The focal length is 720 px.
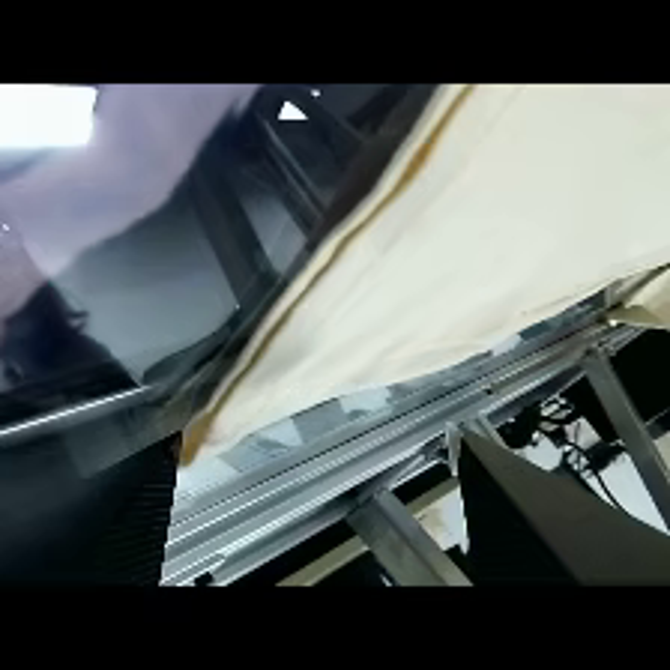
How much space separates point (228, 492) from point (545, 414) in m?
0.48

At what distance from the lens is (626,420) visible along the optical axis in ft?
1.78

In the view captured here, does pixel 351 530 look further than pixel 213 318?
Yes

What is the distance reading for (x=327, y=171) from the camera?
0.483 feet

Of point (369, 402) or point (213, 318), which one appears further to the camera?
point (369, 402)

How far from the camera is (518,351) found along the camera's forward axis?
0.50 m

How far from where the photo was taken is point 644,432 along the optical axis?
0.54 meters

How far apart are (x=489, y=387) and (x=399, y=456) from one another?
0.339ft

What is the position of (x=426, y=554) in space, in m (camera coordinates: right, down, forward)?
(0.079, 0.144, 0.494)

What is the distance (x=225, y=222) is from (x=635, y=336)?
2.034 ft

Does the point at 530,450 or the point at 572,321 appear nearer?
the point at 572,321

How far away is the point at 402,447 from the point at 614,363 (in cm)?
37.8

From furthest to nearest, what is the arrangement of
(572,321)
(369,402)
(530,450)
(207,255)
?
(530,450) > (572,321) > (369,402) > (207,255)

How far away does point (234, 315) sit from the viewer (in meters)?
0.18

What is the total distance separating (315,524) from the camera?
49.5cm

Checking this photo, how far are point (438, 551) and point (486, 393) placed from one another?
0.12 m

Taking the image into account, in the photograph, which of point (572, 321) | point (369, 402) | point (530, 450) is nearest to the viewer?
point (369, 402)

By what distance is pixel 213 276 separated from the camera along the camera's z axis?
6.29 inches

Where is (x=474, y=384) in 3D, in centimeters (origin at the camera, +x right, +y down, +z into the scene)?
(10.5, 2.5, 46.7)

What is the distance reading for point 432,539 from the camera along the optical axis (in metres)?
0.50

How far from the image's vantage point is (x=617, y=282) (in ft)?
1.55

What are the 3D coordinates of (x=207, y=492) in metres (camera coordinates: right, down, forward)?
(-0.050, 0.070, 0.344)

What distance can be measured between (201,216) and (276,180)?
0.64 inches
